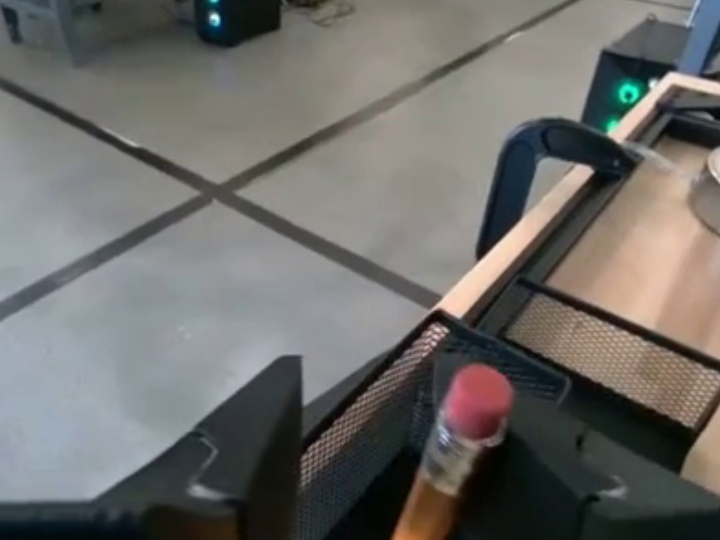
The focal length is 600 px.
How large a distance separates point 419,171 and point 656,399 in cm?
198.9

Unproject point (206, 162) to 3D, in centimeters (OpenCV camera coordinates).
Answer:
(-58.2, -40.4, 222.3)

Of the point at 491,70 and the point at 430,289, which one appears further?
the point at 491,70

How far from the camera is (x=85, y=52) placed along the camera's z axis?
10.003 feet

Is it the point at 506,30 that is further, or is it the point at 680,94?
the point at 506,30

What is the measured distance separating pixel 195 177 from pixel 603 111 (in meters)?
1.399

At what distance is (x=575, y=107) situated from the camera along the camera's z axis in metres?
2.758

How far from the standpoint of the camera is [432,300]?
167.4cm

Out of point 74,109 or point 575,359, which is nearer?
point 575,359

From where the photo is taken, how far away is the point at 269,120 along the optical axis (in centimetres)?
251.9

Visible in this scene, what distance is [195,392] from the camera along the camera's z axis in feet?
4.496

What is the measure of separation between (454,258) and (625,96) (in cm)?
73.8

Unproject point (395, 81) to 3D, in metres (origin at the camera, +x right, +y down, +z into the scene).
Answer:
(0.168, -0.913, 2.923)

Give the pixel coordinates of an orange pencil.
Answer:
[441,482]

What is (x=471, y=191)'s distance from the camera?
214.6 cm

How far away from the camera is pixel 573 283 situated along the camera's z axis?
1.302ft

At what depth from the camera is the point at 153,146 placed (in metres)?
2.291

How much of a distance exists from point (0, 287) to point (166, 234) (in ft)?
1.617
